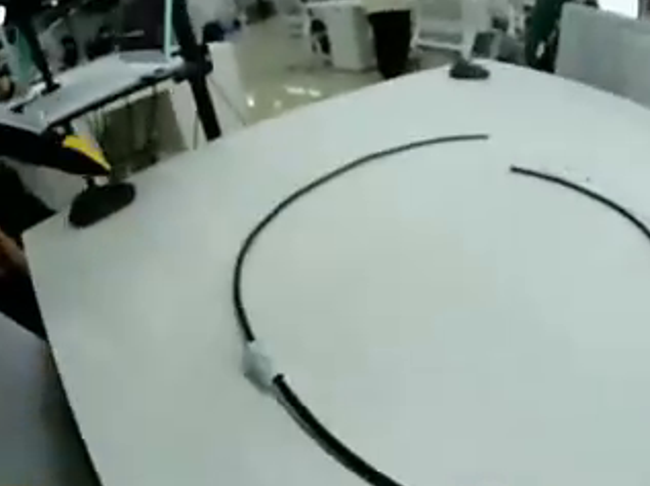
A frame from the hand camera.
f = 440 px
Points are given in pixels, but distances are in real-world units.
From the spot at column 167, row 370 to the spot at column 296, row 169 it is 13.2 in.
As the crow flies, the spot at column 177, row 341 to the spot at column 304, row 484 is 6.2 in.
The camera is separated from the spot at column 273, row 349 by 11.9 in.
Along the camera's viewing axis, the spot at column 167, row 370 is 11.4 in out.
The z-distance from the camera to the spot at column 296, row 169 is 21.9 in.
Checking the spot at column 304, row 484 against the spot at column 337, row 3, the one with less depth is the spot at column 304, row 484.
The distance from the spot at column 68, row 226 to the spot at column 337, row 3 is 166.5 in.
